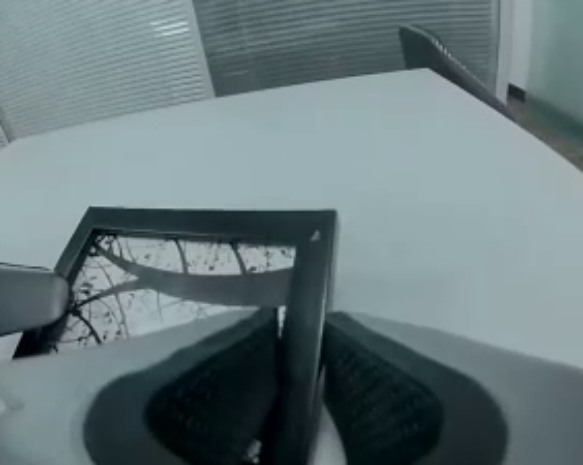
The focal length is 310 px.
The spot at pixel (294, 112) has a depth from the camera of 0.431 meters.
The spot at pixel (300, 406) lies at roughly 0.113 meters from the camera.
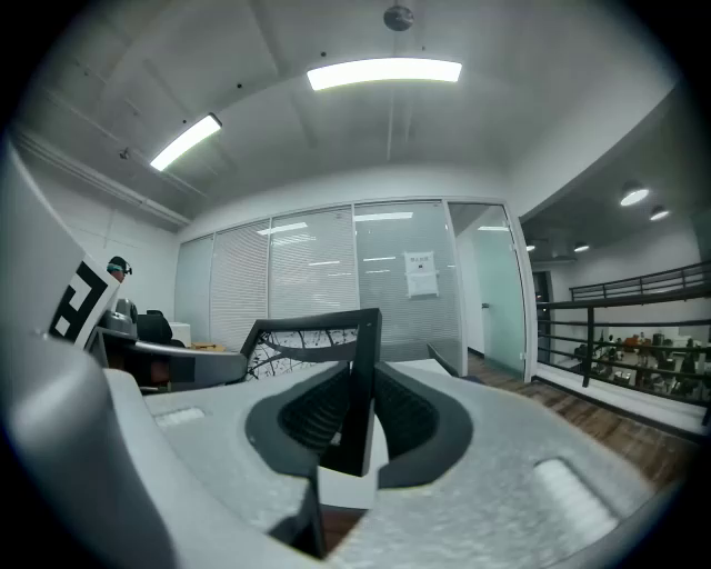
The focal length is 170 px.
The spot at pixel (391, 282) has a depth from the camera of 1.826 meters.
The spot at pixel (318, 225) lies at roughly 2.015 meters from the camera.
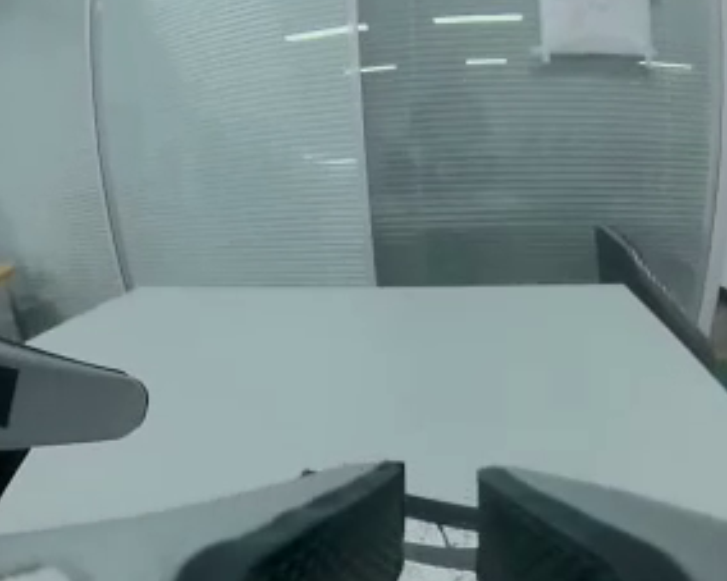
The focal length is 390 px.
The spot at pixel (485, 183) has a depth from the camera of 1.103 meters.
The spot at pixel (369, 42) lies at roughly 1.052 meters from the camera.
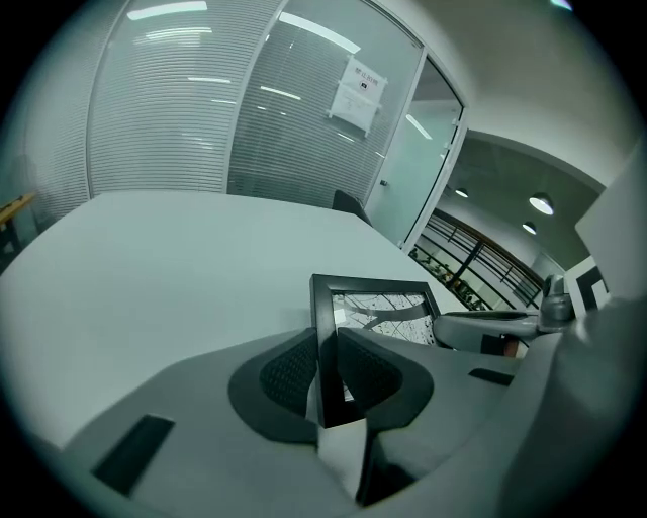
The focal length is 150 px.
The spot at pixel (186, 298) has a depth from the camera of 0.132 meters.
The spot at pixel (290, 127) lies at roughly 0.775 meters from the camera.
